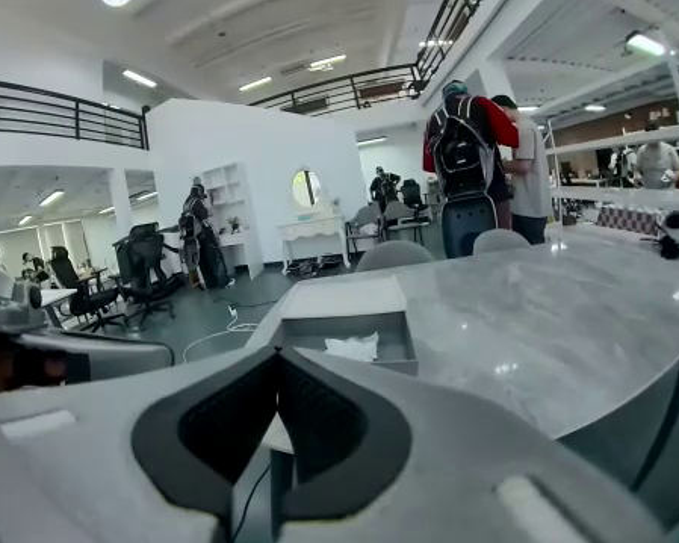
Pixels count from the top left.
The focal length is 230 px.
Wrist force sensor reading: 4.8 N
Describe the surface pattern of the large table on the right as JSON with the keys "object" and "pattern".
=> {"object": "table", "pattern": "grey marbled"}
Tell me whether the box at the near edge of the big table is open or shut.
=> The box is open.
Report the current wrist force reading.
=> 4.8 N
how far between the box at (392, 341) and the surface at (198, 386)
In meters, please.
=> 0.41m
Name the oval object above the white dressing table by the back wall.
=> A mirror.
